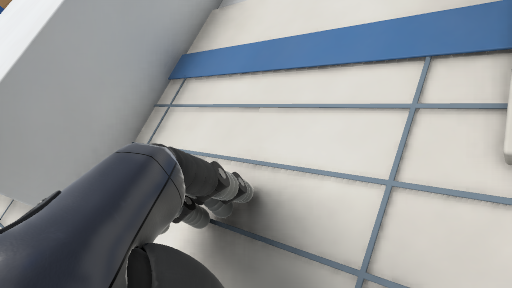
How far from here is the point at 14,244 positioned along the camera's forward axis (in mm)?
75

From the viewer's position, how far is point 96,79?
13.12 inches

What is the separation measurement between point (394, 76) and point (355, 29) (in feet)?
0.183

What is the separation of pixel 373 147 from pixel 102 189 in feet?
0.476

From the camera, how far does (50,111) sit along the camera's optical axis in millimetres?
307

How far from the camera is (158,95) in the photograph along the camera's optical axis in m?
0.381

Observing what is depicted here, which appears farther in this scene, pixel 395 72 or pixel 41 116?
pixel 41 116

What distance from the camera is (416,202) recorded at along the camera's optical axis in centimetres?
16.7

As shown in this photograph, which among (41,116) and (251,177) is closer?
(251,177)

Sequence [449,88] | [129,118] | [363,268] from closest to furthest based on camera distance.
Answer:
[363,268]
[449,88]
[129,118]

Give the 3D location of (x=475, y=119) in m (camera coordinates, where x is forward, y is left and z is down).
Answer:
(0.171, -0.106, -0.012)

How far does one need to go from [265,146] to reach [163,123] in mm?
144

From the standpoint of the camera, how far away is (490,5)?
195 mm

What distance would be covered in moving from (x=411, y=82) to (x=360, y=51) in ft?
0.150

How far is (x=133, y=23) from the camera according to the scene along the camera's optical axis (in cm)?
35.5

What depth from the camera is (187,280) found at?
0.095m

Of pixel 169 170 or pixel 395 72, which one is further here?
pixel 395 72

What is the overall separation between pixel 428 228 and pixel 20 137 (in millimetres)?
306

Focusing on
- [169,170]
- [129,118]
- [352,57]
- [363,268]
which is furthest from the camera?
[129,118]

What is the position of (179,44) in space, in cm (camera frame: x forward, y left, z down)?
(39.6, 8.5, -11.1)

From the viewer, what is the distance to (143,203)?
106mm

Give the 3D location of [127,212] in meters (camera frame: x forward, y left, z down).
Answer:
(0.098, 0.036, 0.019)
